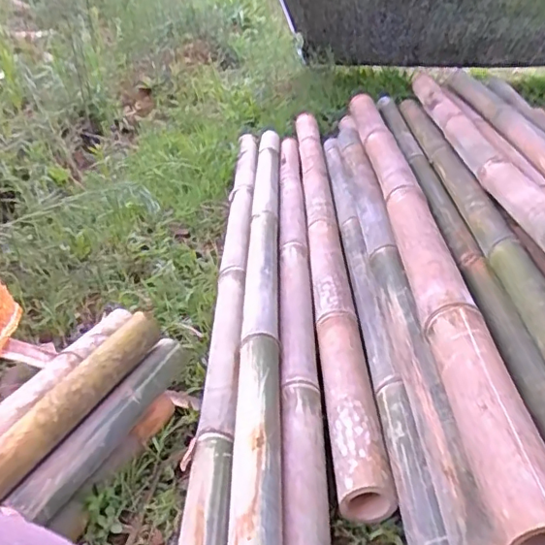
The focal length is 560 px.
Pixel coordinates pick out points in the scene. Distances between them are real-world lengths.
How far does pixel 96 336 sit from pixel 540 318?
0.671 m

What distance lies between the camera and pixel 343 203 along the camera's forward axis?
1.604 meters

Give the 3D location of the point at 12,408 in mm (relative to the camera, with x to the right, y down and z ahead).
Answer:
(-368, 192, 797)

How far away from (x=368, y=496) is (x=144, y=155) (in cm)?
164.9

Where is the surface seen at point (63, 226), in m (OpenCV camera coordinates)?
(-0.536, -0.118, 1.449)

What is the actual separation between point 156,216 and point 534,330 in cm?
113.6

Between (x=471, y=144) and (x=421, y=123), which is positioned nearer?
(x=471, y=144)

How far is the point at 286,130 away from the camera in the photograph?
8.202 feet

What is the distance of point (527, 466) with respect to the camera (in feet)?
1.855

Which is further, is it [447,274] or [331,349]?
[331,349]

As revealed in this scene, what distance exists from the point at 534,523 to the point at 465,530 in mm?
122

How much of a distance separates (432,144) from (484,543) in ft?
3.986

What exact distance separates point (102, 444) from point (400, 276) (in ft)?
1.974

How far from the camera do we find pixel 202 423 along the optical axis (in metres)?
0.895

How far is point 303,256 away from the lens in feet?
4.439

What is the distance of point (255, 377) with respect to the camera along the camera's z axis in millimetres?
905

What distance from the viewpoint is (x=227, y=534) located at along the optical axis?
2.250 ft

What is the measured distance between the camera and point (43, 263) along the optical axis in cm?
140.7

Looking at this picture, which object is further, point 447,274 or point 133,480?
point 447,274

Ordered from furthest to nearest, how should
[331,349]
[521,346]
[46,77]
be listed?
[46,77] → [331,349] → [521,346]

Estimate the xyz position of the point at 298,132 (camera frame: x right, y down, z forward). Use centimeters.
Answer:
(10.3, -55.9, 225.3)

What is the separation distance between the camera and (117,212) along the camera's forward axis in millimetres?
1452

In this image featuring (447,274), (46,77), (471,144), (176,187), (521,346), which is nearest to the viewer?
(521,346)
